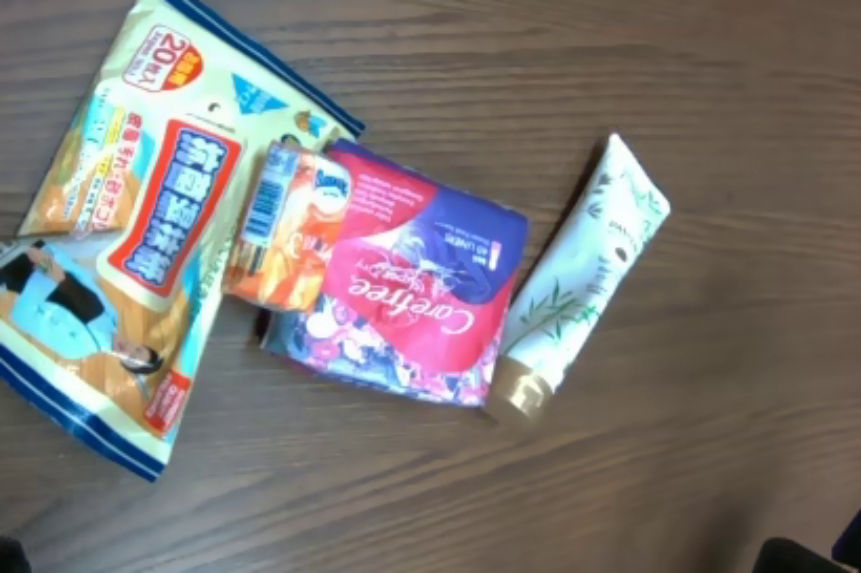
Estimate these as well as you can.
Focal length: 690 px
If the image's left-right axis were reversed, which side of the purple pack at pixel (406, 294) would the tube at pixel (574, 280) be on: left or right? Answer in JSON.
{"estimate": "left"}
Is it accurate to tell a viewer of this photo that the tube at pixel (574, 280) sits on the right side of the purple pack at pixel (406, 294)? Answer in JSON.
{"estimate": "yes"}
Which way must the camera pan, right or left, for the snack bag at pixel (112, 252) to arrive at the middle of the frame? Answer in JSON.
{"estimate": "left"}
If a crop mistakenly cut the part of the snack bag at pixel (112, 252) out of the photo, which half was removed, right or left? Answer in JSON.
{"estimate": "left"}
